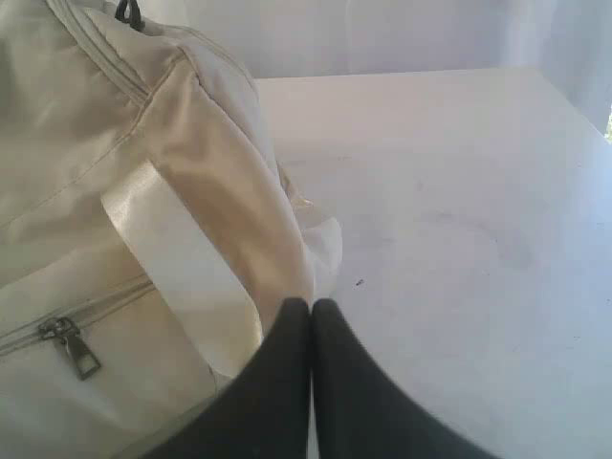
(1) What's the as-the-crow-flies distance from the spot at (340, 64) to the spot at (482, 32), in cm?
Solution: about 22.1 centimeters
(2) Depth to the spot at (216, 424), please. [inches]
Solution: about 2.7 inches
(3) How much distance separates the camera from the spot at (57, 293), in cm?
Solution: about 26.2 centimeters
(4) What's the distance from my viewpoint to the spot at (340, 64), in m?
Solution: about 0.774 meters
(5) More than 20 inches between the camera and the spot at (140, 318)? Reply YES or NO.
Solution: NO
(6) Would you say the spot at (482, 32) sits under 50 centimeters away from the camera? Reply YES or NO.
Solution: NO
